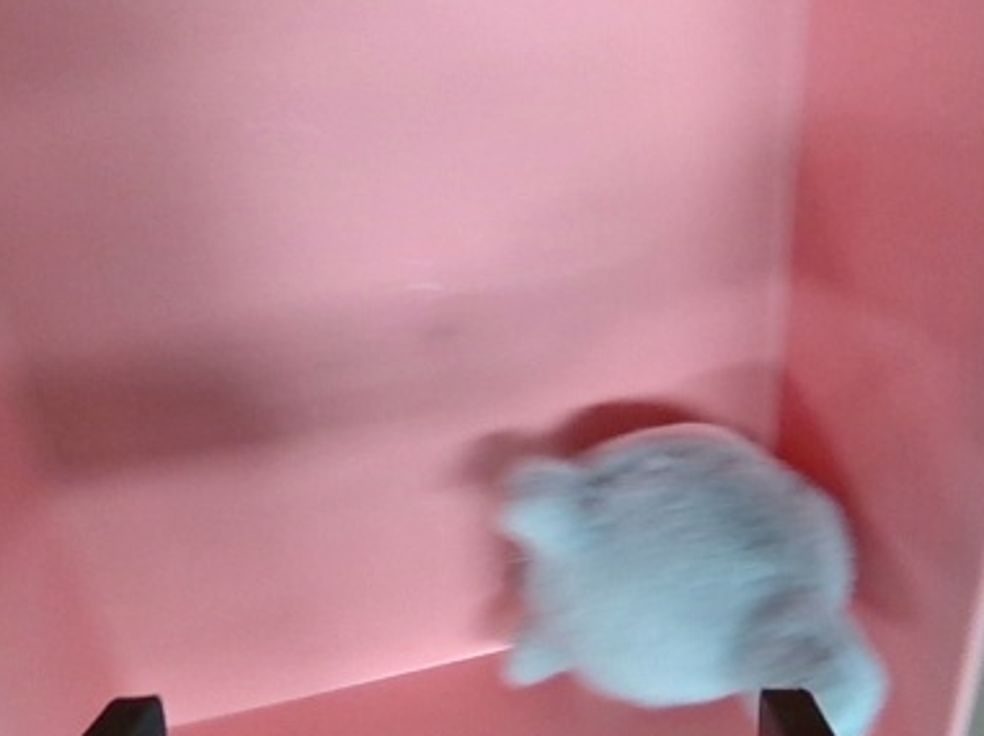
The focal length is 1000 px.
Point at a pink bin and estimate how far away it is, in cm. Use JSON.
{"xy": [228, 122], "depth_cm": 24.0}
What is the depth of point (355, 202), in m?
0.257
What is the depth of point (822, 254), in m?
0.279
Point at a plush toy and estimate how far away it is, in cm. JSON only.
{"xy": [688, 566], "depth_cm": 26.1}
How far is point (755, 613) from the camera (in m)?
0.256
